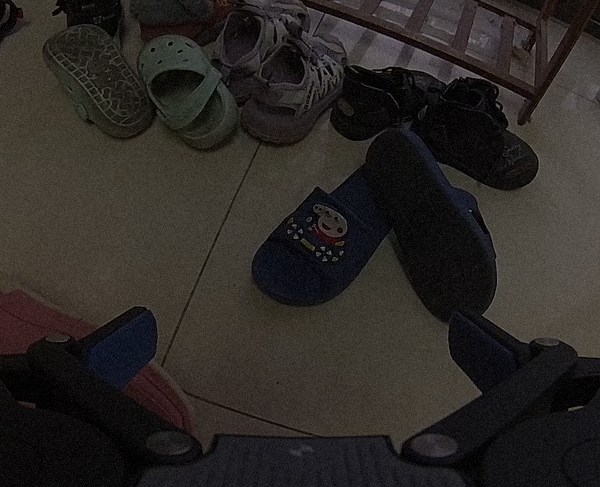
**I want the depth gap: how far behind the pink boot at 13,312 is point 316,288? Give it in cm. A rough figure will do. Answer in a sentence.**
In this image, point 316,288 is behind the pink boot at 13,312 by roughly 9 cm.

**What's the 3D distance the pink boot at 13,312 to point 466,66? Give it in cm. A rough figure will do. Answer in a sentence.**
The 3D distance between the pink boot at 13,312 and point 466,66 comes to 58 cm.

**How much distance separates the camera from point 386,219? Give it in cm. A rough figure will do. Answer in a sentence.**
Point 386,219 appears at a camera distance of 43 cm.

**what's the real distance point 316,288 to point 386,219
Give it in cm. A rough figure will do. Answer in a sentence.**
The 3D distance between point 316,288 and point 386,219 comes to 10 cm.

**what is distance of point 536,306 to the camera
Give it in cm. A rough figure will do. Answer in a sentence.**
From where the picture was taken, point 536,306 is about 43 cm away.

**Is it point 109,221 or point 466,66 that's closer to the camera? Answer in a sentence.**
Of point 466,66 and point 109,221, the one nearer the lens is point 109,221.

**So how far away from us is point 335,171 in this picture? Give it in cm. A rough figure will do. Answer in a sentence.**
Looking through the camera, point 335,171 is about 48 cm away.

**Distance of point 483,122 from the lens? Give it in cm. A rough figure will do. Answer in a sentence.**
Seen from the camera, point 483,122 lies at a depth of 44 cm.

